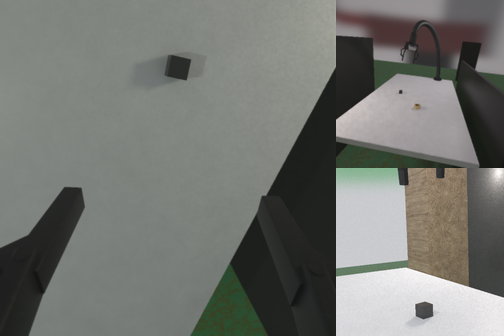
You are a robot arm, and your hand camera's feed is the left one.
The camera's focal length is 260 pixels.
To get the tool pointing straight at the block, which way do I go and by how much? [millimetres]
Right by 2 mm, then up by 14 mm
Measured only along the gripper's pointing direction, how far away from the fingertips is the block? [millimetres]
About 224 mm
